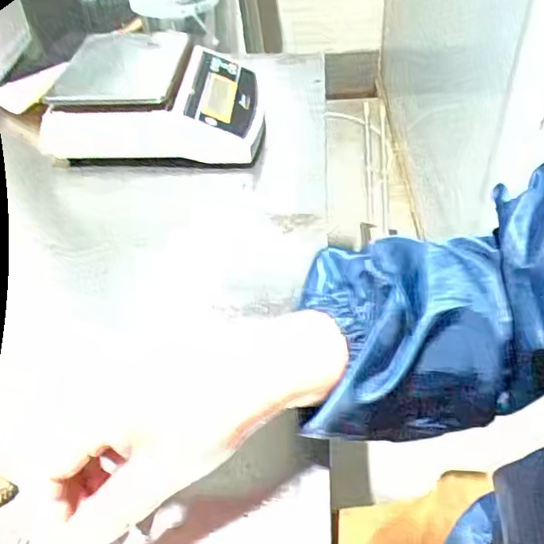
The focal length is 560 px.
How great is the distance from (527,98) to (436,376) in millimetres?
669

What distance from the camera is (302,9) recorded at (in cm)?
208.8

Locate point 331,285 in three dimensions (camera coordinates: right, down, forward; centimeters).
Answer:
(3.6, 0.8, 34.4)

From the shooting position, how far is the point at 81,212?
682 mm

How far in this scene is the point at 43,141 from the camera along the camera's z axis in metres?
0.66

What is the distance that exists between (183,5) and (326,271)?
1.630 feet

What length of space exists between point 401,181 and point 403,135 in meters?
0.34

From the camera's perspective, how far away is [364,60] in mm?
2040

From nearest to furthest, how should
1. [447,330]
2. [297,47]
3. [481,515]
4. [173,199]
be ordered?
1. [447,330]
2. [481,515]
3. [173,199]
4. [297,47]

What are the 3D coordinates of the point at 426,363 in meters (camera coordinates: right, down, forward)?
(0.088, 0.052, 0.320)

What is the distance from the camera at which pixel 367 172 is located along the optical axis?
1751 millimetres

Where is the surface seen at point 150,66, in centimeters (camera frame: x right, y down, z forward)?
(-15.6, -26.5, 72.7)

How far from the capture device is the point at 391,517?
0.42 meters

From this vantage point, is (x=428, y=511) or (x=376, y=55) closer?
(x=428, y=511)

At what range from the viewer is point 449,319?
0.31 metres

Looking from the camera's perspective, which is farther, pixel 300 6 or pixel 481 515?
pixel 300 6

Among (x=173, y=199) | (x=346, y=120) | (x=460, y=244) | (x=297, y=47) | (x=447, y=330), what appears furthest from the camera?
(x=297, y=47)

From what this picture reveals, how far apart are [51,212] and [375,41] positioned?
1.98m

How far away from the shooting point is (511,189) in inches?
37.41

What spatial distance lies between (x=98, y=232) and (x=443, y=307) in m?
0.49

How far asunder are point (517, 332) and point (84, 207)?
529mm

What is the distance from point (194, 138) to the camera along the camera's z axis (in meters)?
0.64

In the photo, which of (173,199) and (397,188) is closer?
(173,199)
